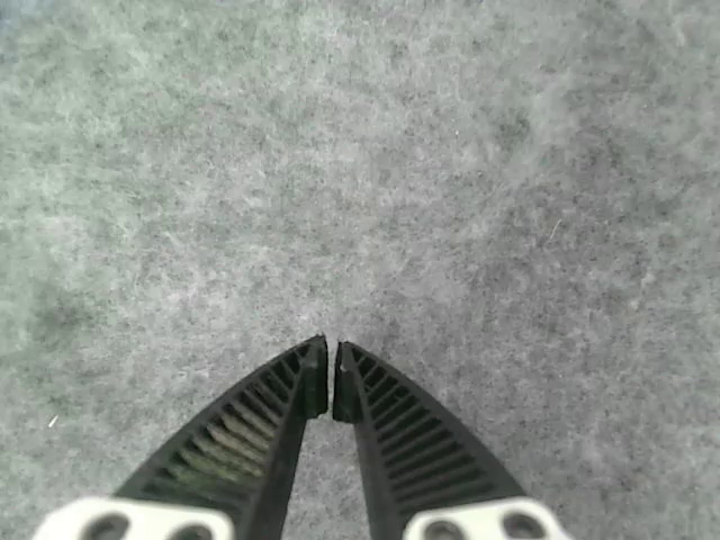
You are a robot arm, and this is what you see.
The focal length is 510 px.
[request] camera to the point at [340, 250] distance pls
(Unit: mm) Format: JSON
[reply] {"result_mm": 143}
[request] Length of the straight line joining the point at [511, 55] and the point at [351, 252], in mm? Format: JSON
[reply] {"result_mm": 75}
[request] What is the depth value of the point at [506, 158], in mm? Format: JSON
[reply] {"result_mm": 146}
